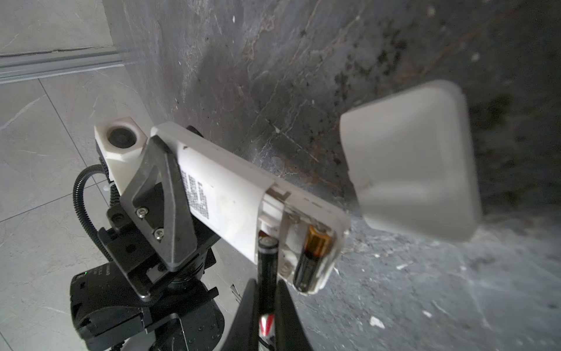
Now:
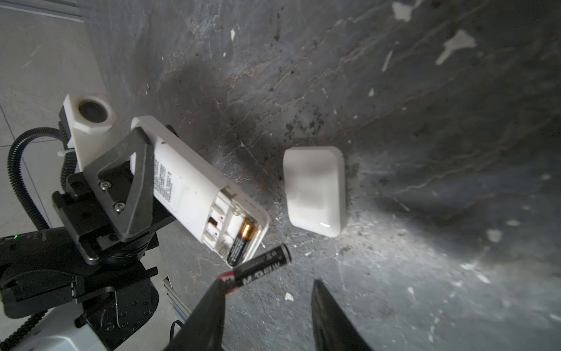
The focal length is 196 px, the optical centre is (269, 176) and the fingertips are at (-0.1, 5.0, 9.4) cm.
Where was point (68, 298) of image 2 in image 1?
[139, 328]
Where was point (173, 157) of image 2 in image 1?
[199, 163]
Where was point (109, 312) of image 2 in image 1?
[178, 340]
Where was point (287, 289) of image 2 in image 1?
[373, 312]
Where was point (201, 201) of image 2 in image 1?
[244, 211]
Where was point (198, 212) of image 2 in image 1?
[243, 226]
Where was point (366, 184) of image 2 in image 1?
[534, 133]
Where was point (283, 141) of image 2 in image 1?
[333, 105]
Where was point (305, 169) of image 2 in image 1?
[380, 138]
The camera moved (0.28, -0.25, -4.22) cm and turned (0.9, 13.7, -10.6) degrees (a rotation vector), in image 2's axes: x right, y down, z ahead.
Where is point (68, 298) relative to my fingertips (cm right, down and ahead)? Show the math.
Match in image 1: (139, 328)
Lens distortion: small
With the camera's turn undone = (139, 328) rotated by (-0.9, -13.7, 10.6) degrees = (18, 334)
Shift in x = 18 - 68 = -50 px
Pixels from centre = 18 - 269 = -251 px
Depth = (focal length * move right - pixels from centre * move ahead) / shift = (196 * 0.28 - (-251) * (-4.22)) / (-50) = (54.88 - 1059.22) / (-50) = -1004.34 / (-50) = 20.1 cm
Right of the camera: about -20.6 cm
Down from the camera: about 11.8 cm
Offset = (right, down, depth) - fingertips = (-20.6, 11.8, 20.1) - (-0.1, 5.0, 9.4) = (-20.5, 6.8, 10.7) cm
Between the fingers? no
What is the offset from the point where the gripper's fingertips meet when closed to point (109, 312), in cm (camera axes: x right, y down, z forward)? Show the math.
Match in image 1: (178, 340)
Lens distortion: small
With the camera's turn undone = (178, 340) rotated by (-0.9, -13.7, 10.6) degrees = (73, 348)
Shift in x = 73 - 109 = -36 px
Pixels from centre = 73 - 269 = -196 px
Depth = (focal length * move right - pixels from centre * move ahead) / shift = (196 * 0.28 - (-196) * (-4.22)) / (-36) = (54.88 - 827.12) / (-36) = -772.24 / (-36) = 21.5 cm
Right of the camera: about -17.6 cm
Down from the camera: about 14.1 cm
Offset = (right, down, depth) - fingertips = (-17.6, 14.1, 21.5) - (-0.1, 5.0, 9.4) = (-17.5, 9.1, 12.1) cm
Between the fingers? no
